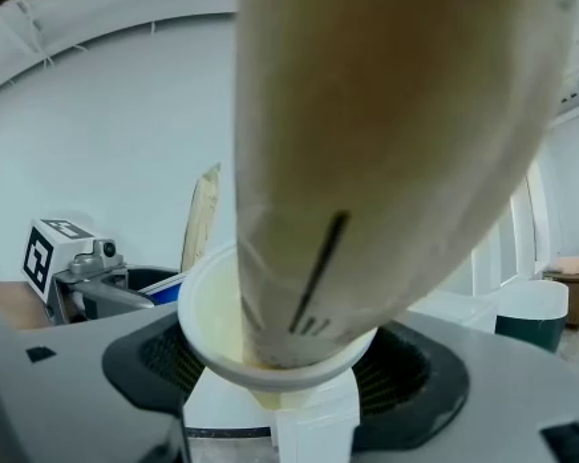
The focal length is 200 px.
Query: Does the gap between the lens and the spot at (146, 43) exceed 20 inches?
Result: yes
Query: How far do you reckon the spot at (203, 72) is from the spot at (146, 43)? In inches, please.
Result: roughly 23.2 inches
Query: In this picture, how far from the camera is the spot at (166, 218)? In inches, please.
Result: roughly 33.9 inches
